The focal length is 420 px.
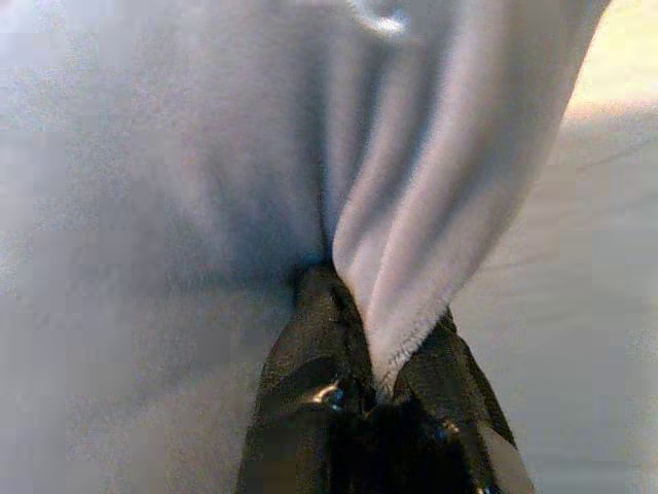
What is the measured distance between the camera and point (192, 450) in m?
0.076

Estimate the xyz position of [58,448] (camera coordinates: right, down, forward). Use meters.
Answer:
(-0.048, 0.036, 0.074)

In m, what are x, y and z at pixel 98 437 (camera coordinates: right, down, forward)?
(-0.042, 0.036, 0.076)

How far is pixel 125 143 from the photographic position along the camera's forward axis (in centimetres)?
8.3

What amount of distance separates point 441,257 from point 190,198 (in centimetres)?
5.0

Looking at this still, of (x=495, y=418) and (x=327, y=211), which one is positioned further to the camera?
(x=327, y=211)

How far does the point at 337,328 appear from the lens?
0.065m

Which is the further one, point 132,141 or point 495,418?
point 132,141

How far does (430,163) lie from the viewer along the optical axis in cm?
6.7

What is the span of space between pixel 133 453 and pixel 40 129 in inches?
2.60

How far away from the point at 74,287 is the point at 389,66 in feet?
0.238

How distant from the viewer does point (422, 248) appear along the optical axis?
0.067 metres

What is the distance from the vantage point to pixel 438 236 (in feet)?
0.220

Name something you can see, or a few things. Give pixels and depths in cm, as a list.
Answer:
- pillow [432,206]: 6.6 cm

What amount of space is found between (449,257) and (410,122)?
0.076 feet

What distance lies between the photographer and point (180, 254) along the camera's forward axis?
86mm

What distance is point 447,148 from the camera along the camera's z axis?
6.6cm
